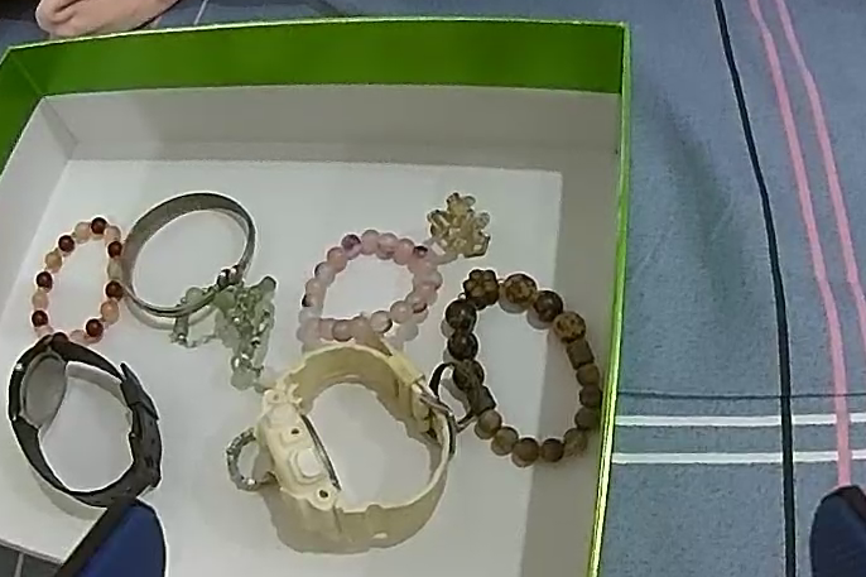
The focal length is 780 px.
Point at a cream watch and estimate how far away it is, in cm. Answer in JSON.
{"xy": [290, 461], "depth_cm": 22.1}
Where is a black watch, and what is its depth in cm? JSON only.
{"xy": [46, 370], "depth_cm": 27.1}
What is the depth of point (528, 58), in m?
0.275
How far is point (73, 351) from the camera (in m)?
0.274
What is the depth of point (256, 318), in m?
0.286
